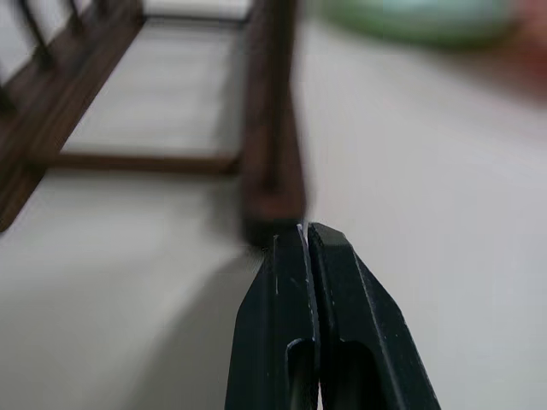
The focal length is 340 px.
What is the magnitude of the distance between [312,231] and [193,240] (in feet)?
0.155

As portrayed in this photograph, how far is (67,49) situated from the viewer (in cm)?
16.6

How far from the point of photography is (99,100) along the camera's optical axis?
17.5 centimetres

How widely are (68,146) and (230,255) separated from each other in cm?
9.2

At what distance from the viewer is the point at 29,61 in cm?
15.6

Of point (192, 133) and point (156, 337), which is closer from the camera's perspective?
point (156, 337)

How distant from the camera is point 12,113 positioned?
0.129 m

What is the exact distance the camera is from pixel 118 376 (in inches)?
3.46

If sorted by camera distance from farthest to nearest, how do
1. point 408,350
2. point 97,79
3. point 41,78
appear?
point 97,79
point 41,78
point 408,350

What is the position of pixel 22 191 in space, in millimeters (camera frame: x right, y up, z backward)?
(-91, 6, -121)

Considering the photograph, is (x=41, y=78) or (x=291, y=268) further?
(x=41, y=78)

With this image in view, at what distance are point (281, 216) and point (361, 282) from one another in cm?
3.9

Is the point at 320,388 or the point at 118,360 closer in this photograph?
the point at 320,388

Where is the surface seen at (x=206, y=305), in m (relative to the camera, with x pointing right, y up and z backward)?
(-0.020, -0.030, -0.102)

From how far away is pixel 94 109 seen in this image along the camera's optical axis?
6.64 inches

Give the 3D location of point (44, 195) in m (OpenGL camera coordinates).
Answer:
(-0.086, 0.004, -0.125)

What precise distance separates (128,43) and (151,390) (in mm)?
215

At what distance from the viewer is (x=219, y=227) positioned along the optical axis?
0.120m

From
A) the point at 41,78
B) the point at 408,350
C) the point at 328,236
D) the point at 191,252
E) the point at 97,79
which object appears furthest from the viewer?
the point at 97,79

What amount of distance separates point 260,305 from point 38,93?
0.139 m

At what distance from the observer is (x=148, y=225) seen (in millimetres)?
118

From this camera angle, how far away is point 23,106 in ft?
0.437
